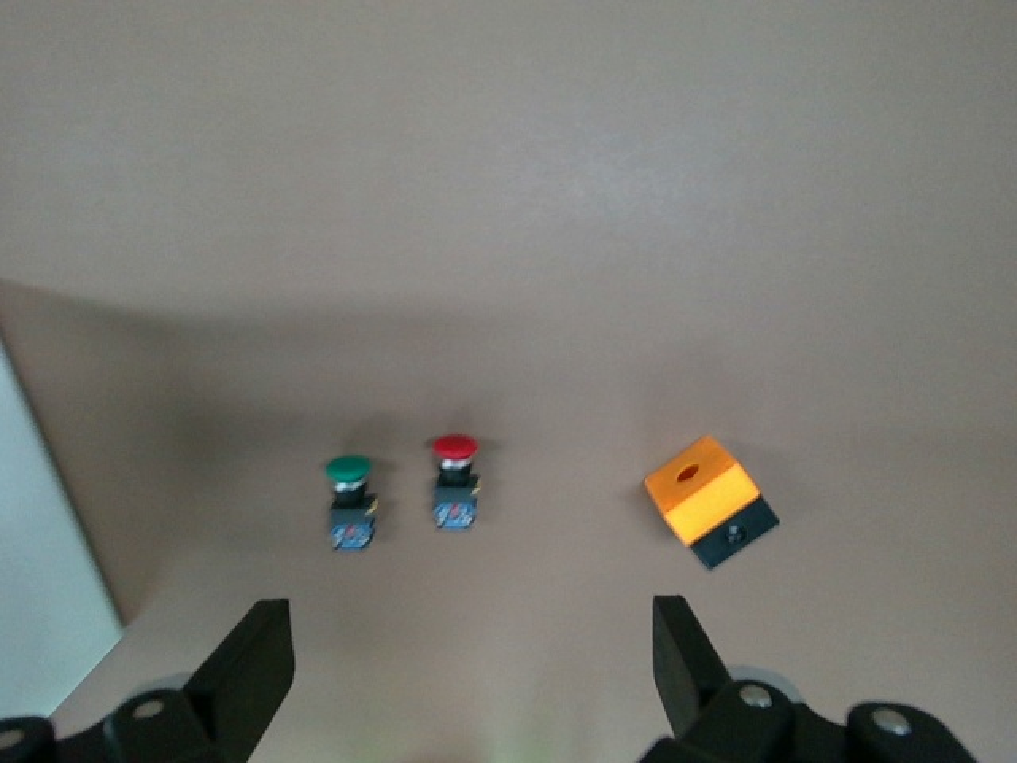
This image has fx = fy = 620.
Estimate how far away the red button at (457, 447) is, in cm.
53.5
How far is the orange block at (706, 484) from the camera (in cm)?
48.9
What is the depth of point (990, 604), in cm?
59.5
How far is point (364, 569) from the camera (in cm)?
57.7
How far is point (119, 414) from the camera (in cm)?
53.4
